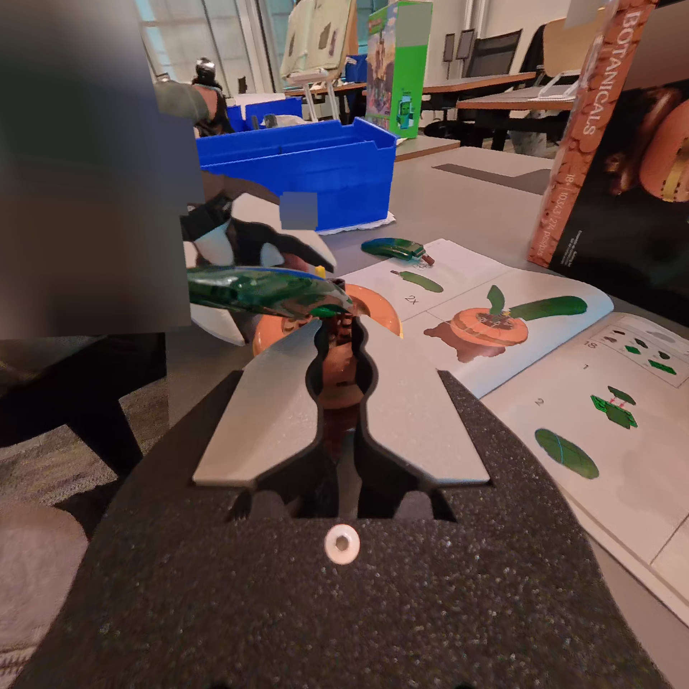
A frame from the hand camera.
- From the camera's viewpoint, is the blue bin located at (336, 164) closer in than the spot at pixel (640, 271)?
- Nope.
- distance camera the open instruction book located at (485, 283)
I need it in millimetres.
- 288 mm.
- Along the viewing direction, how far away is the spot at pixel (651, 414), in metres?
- 0.173 m.
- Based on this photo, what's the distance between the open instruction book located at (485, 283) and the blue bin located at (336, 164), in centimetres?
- 23.2 cm.
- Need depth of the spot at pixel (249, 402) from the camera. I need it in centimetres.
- 8.2 cm.
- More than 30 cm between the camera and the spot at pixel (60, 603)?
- Nope.
